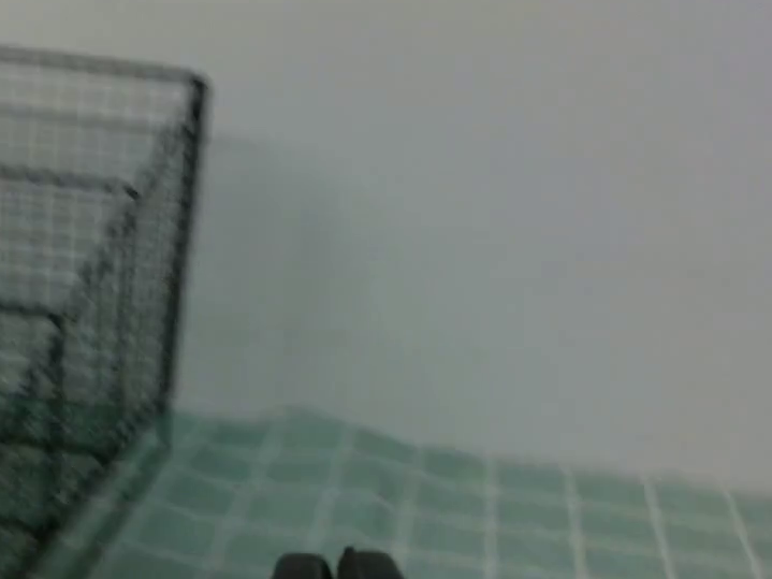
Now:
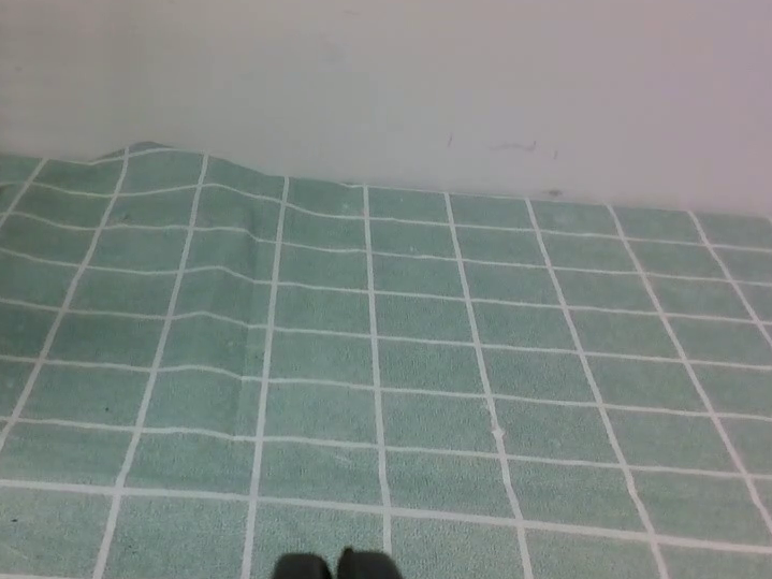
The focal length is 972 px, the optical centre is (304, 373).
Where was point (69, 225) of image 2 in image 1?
[225, 483]
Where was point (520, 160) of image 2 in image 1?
[637, 444]
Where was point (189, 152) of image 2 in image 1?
[334, 419]
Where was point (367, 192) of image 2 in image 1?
[495, 464]
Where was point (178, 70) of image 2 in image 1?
[328, 349]
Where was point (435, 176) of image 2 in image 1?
[556, 452]
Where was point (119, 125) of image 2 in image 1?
[273, 390]
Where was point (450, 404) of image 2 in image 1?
out of view
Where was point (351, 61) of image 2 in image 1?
[481, 351]
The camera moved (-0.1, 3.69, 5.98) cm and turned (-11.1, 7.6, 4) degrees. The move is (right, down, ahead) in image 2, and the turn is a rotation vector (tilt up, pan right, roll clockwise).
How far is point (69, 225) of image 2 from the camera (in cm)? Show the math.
In image 1: (225, 483)
Lens distortion: small
Corrected for the turn = (225, 483) rotated by (11.1, -7.6, -4) degrees = (95, 304)
Parallax in y = 304 − 225 = 79 px
Pixels from centre = 304 − 373 = -69 px
Depth = (focal length × move down − pixels from centre × move ahead) / parallax = (972 × 3.69 − (-69) × 5.98) / 79 = (3586.68 − (-412.62)) / 79 = 3999.3 / 79 = 50.6 cm
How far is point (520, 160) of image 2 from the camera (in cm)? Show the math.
In image 1: (637, 444)
Lens distortion: small
Corrected for the turn = (637, 444) rotated by (11.1, -7.6, -4) degrees = (497, 237)
Parallax in y = 237 − 160 = 77 px
Pixels from centre = 237 − 373 = -136 px
Depth = (focal length × move down − pixels from centre × move ahead) / parallax = (972 × 3.69 − (-136) × 5.98) / 77 = (3586.68 − (-813.28)) / 77 = 4399.96 / 77 = 57.1 cm
